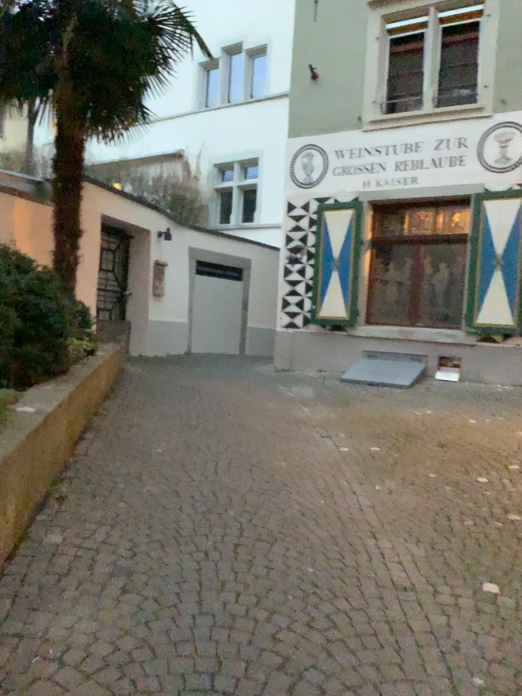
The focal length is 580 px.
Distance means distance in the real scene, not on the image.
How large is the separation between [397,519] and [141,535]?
1479 millimetres

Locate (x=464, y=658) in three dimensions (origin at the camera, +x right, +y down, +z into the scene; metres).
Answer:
(0.74, 1.14, 2.09)

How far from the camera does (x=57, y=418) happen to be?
322 cm

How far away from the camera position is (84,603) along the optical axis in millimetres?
2160

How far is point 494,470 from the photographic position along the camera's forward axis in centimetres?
423

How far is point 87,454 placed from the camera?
3.87 m

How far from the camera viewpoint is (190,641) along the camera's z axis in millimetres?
2018

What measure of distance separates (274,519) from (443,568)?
898 millimetres

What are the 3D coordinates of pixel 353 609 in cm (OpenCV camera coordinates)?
(38, 108, 234)

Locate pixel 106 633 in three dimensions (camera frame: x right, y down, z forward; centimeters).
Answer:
(-53, 101, 200)

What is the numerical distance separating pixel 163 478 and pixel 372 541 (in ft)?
4.37

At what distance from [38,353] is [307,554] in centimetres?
229

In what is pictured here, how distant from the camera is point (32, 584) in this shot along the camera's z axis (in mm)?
2250

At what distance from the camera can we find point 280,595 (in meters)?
2.38

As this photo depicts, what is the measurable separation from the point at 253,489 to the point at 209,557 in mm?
999

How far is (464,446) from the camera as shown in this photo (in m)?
4.85

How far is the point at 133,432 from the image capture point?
4.57 m
